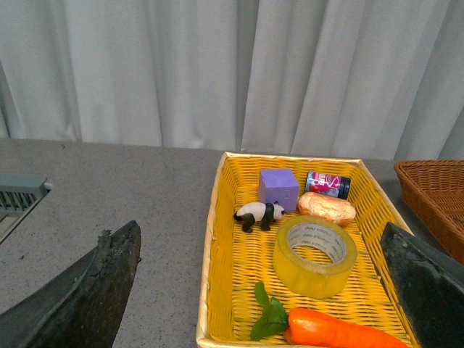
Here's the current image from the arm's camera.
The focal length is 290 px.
The yellow basket near (237, 257) lies at roughly 44 cm from the camera.
In reality, the tape near (312, 279) is 10 cm wide.
The nearer to the camera, of the brown basket near (432, 184) and the tape near (312, 279), is the tape.
